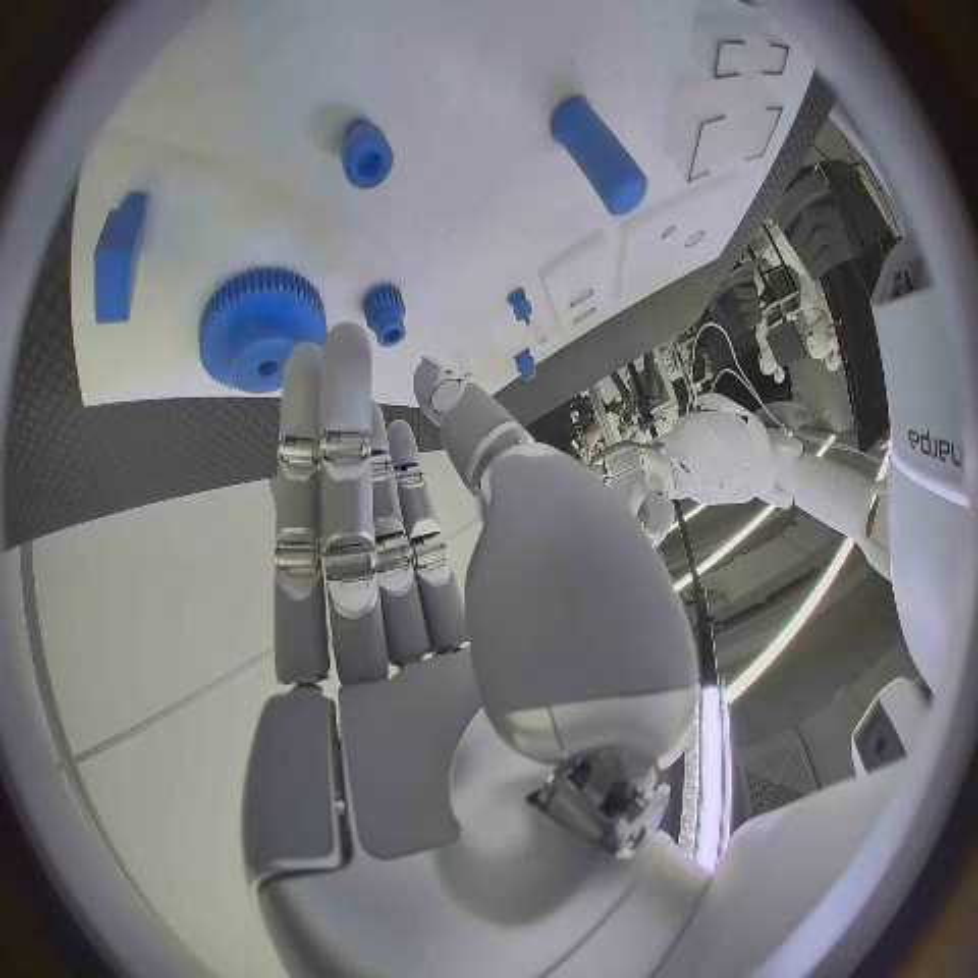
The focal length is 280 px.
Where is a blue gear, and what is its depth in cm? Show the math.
Position in the image: (386, 310)
Opposite edges: (378, 285), (393, 344)
Span in the image = sqrt((393 - 378)^2 + (344 - 285)^2) = 61 px
Physical span ≈ 2.6 cm
Distance = focal length * physical span / span in the image = 280 * 2.6 / 61 = 11.9 cm
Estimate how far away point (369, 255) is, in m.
0.100
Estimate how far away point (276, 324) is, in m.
0.085
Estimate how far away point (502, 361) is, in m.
0.278
